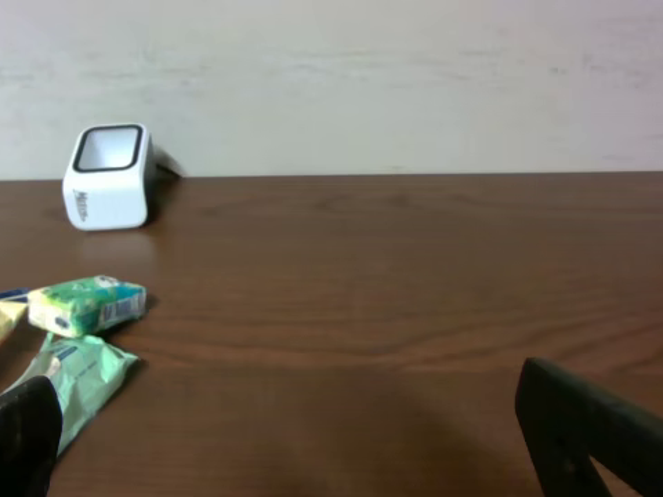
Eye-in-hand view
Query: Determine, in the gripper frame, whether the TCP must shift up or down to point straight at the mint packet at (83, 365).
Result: down
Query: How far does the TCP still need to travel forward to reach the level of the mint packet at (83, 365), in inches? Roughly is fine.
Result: about 6 in
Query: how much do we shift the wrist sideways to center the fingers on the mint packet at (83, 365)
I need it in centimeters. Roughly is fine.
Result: 13 cm to the left
